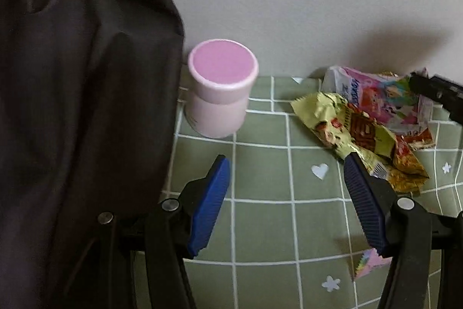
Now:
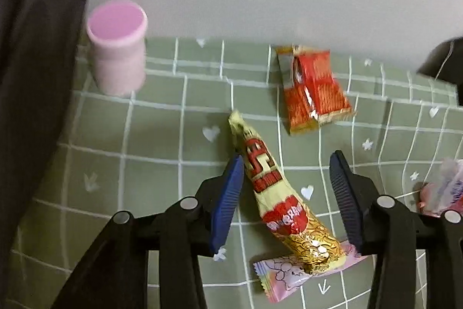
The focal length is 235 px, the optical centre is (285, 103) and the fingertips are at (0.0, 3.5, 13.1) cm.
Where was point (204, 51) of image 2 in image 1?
[301, 87]
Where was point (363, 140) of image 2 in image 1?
[443, 164]
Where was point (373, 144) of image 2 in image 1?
[451, 167]
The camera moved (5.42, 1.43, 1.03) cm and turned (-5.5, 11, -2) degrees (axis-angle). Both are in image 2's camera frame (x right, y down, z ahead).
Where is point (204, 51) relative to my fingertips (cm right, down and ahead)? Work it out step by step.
Same point in image 1: (301, 87)
Lens distortion: too large to triangulate
Estimated depth ~ 22.6 cm
Right of the camera ~ -8.3 cm
Down from the camera ~ -5.3 cm
Offset = (right, down, depth) - fingertips = (-8.3, -5.3, 22.6) - (0.0, 3.5, 13.1) = (-8.3, -8.8, 9.5) cm
Would the fingertips close on that exact spot? no
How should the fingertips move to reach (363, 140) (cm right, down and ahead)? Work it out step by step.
Same point in image 1: (443, 164)
Lens distortion: too large to triangulate
Estimated depth ~ 27.6 cm
Right of the camera ~ 9.7 cm
Down from the camera ~ 4.6 cm
Offset = (right, down, depth) - fingertips = (9.7, 4.6, 27.6) - (0.0, 3.5, 13.1) = (9.7, 1.1, 14.5) cm
Would the fingertips close on that exact spot? no
